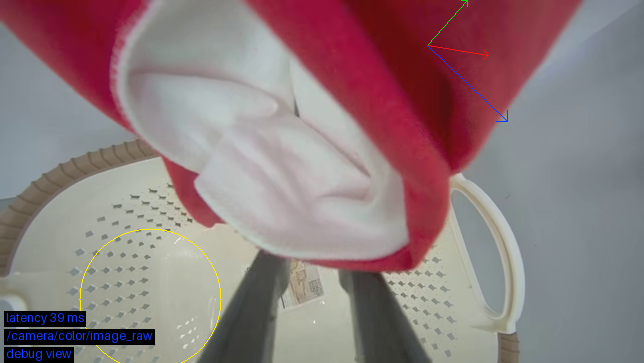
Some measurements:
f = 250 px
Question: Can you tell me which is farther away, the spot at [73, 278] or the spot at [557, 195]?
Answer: the spot at [557, 195]

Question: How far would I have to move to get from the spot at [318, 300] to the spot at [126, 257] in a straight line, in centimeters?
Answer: 18.4 cm

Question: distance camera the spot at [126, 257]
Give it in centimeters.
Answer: 19.4 cm

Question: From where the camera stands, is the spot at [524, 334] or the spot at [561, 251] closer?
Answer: the spot at [524, 334]

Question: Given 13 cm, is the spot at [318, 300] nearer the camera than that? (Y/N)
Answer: N

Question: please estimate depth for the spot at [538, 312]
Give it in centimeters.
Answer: 31.6 cm

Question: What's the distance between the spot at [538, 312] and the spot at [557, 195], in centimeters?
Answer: 18.3 cm

